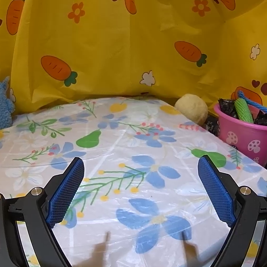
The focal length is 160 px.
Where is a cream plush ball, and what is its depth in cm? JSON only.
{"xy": [192, 107], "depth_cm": 58.6}
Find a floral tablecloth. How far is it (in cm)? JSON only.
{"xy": [117, 149], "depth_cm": 35.3}
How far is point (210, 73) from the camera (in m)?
0.702
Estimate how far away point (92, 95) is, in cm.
60.1
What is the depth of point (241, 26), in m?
0.512
